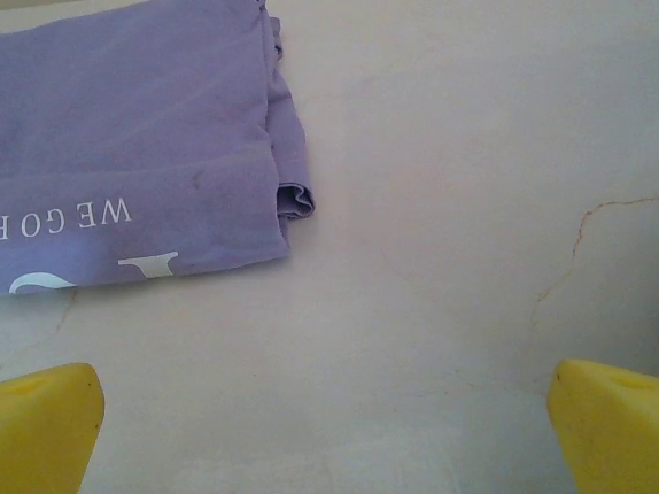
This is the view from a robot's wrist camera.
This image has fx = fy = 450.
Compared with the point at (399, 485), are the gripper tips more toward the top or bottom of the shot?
Top.
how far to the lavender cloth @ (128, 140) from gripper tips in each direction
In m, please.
0.085 metres left, then 0.017 metres up, then 0.123 metres forward.
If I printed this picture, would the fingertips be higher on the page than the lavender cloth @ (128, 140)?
No.
